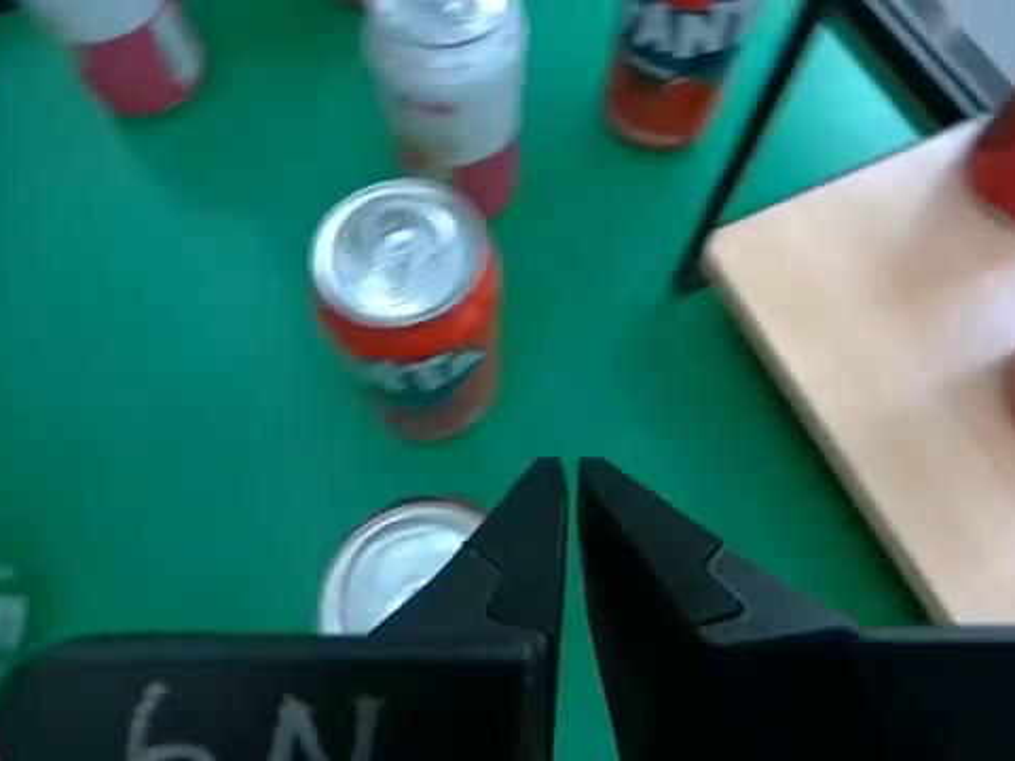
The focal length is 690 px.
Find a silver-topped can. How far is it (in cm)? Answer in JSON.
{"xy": [447, 45], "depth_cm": 26.0}
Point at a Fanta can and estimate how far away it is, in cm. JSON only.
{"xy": [677, 43], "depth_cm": 31.4}
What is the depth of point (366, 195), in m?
0.231
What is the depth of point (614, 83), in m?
0.362
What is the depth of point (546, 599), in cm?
6.4
